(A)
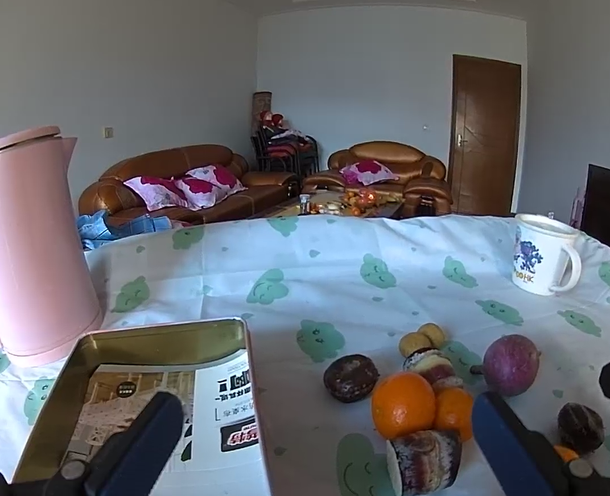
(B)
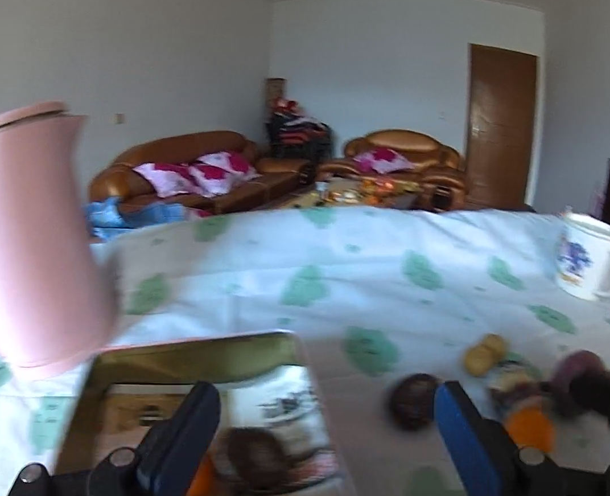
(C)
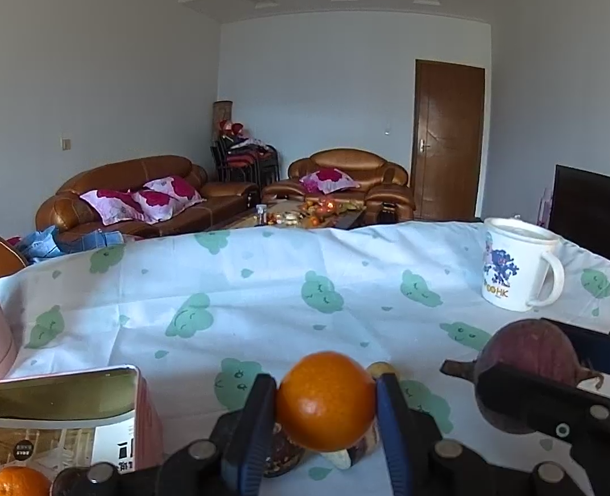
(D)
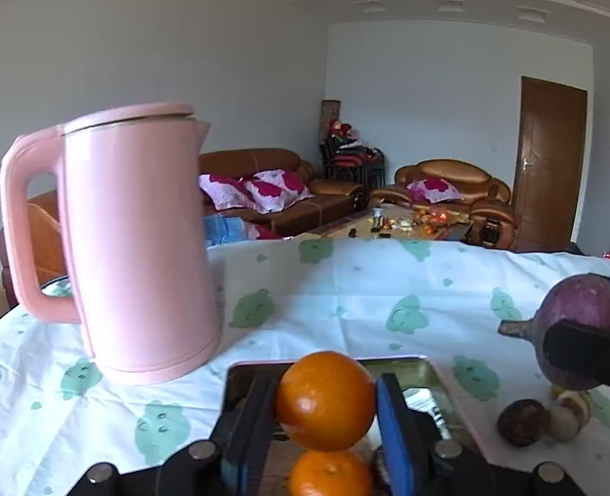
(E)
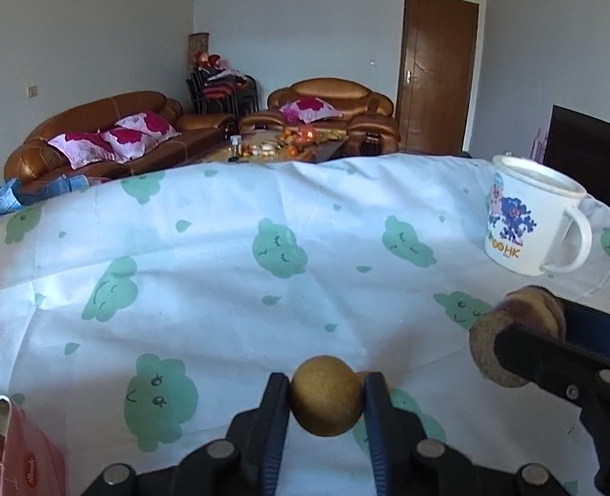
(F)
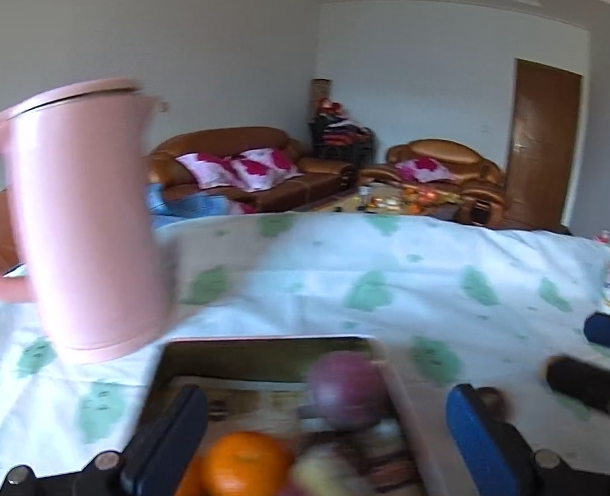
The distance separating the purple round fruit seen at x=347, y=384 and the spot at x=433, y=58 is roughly 4.6 m.
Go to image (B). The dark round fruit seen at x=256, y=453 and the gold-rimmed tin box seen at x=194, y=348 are 0.1 m apart.
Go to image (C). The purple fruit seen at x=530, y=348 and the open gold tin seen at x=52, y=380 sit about 0.3 m from each other.
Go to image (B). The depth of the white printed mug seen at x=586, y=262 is 0.3 m.
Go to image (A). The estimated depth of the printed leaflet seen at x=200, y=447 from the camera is 0.2 m.
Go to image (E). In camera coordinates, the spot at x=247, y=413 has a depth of 0.1 m.
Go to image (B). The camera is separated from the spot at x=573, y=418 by 0.2 m.
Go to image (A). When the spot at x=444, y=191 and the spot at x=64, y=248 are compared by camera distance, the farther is the spot at x=444, y=191.
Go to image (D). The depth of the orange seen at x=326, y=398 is 0.1 m.
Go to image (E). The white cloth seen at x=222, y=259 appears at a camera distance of 0.3 m.
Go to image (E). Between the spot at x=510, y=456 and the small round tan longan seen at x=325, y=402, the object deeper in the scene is the spot at x=510, y=456.
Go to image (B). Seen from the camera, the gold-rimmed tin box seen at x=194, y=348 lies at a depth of 0.2 m.
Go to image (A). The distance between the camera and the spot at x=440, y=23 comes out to 3.5 m.
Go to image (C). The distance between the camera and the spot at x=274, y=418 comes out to 0.1 m.
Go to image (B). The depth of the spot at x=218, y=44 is 3.4 m.
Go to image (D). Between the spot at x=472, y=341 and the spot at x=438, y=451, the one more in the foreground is the spot at x=438, y=451.
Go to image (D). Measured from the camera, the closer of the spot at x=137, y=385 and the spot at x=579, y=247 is the spot at x=137, y=385.
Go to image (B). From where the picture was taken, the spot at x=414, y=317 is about 0.3 m away.
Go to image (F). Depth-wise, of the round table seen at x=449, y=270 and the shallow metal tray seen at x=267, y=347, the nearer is the shallow metal tray.
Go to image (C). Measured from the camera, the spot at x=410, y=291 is 0.4 m away.
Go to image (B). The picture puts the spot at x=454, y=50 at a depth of 3.5 m.
